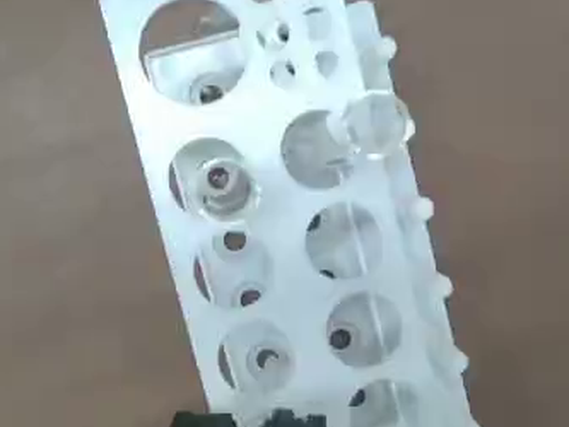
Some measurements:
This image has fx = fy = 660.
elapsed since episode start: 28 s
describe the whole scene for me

A white rack with round holes of different sizes sits at an angle on a brown surface. A clear tube-like piece stands in one of the holes on the left, and another clear piece is at the right side near a row of small white pegs. Some dark shapes poke in at the bottom edge.

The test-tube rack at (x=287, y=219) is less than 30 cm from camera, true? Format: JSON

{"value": true}

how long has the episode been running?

28 s

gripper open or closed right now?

Can't tell from this frame, since only some dark bits show at the bottom edge.

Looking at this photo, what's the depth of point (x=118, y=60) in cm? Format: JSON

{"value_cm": 18.9}

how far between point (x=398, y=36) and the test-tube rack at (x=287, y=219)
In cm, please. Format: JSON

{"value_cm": 13.4}

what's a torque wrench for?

It tightens a bolt or nut to a set torque so it isn't over- or under-tightened.

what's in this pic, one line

A top-down, slightly blurry view of a white test-tube rack on a brown surface with a couple of clear pieces on it.

